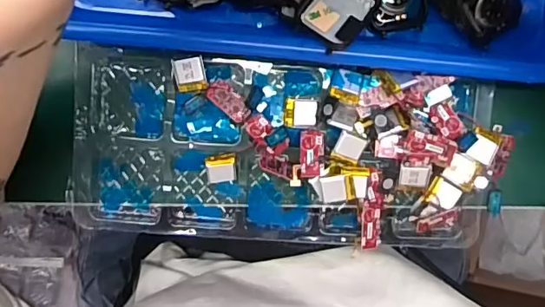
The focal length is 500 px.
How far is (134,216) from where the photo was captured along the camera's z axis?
0.33 metres

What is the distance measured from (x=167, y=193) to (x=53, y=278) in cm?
65.6

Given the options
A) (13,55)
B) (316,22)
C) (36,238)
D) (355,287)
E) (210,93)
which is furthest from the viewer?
(36,238)

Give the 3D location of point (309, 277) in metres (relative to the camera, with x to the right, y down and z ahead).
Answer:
(0.029, 0.096, 0.391)

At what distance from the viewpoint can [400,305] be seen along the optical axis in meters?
0.34

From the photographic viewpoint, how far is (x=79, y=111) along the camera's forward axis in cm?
31.5

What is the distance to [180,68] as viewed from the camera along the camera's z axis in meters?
0.31

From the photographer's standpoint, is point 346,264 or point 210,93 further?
point 346,264

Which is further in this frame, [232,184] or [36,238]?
[36,238]

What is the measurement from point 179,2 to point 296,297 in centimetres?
22.1

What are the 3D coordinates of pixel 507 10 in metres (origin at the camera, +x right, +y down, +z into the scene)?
(0.136, -0.083, 0.293)

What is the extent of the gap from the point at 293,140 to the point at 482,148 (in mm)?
119

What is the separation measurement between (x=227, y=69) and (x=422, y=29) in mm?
123

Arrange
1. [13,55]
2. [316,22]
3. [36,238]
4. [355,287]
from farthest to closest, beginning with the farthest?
[36,238]
[355,287]
[316,22]
[13,55]

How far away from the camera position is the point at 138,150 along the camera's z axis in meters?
0.33

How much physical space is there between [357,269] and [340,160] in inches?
4.27

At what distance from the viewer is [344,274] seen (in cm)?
38.4

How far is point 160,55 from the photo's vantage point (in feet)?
1.04

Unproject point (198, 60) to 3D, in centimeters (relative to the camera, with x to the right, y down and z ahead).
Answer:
(-4.6, -5.7, 30.9)

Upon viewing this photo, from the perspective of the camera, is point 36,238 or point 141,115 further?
point 36,238

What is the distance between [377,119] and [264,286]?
0.532ft

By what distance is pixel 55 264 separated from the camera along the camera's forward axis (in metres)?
0.88

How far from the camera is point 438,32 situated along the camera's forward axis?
0.31 metres
